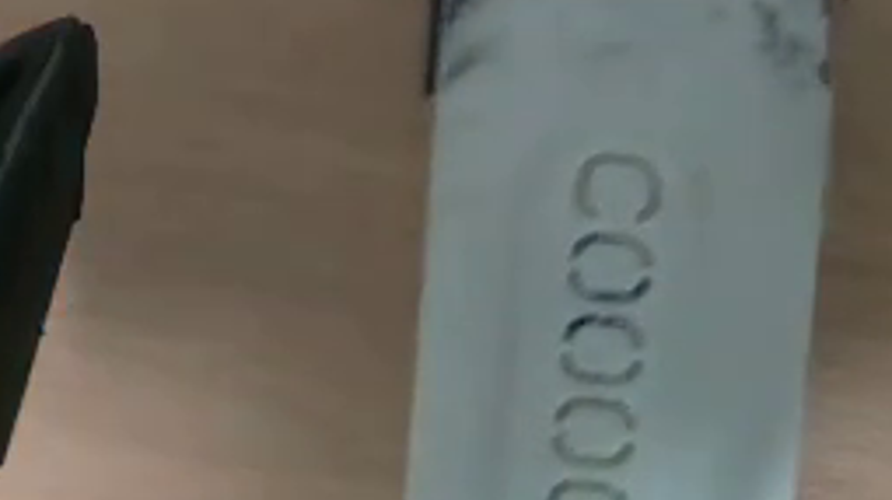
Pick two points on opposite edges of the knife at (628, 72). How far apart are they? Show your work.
True size ≈ 4.5 cm
Opposite edges: (433, 62), (831, 84)
Apparent size = sqrt((831 - 433)^2 + (84 - 62)^2) = 399 px
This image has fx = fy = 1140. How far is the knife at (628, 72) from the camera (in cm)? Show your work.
Distance from the camera = focal length * true size / apparent size = 1140 * 4.5 / 399 = 12.9 cm
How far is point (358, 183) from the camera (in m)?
0.14
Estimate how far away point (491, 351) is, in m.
0.12
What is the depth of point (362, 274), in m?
0.14
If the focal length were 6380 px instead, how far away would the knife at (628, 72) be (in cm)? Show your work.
Distance from the camera = focal length * true size / apparent size = 6380 * 4.5 / 399 = 72.0 cm
